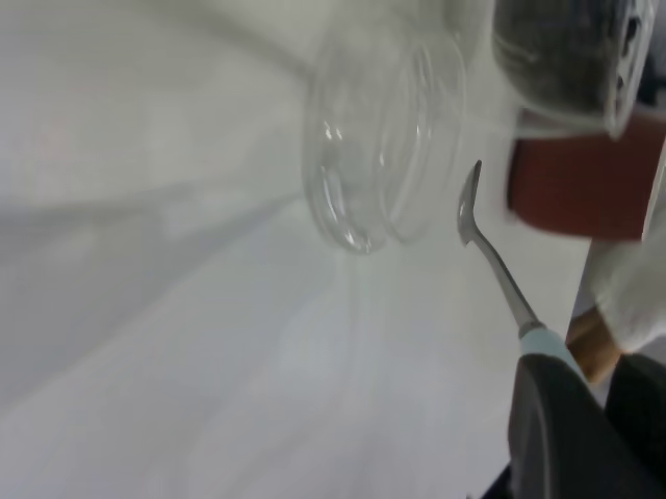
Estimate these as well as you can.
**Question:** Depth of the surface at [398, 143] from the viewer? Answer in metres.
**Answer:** approx. 0.266 metres

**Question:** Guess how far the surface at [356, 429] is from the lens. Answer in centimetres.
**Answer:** approx. 30.2 centimetres

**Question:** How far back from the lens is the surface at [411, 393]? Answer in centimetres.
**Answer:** approx. 36.1 centimetres

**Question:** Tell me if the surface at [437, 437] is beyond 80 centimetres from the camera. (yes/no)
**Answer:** no

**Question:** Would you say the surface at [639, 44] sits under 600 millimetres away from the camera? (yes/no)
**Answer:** yes

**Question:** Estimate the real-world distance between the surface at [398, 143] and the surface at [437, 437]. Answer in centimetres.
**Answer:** approx. 23.9 centimetres

